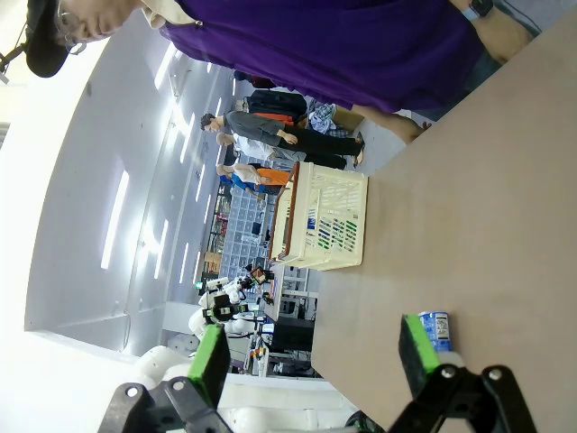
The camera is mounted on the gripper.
distance from camera to the spot at (279, 420), in cm? 83.7 cm
The spot at (310, 383) is how far from the camera, in cm? 208.3 cm
how far between the spot at (279, 420) and the spot at (327, 341)
Report lengths in cm. 29.3 cm
What's the range from the camera to the spot at (456, 277), in cm? 44.6 cm
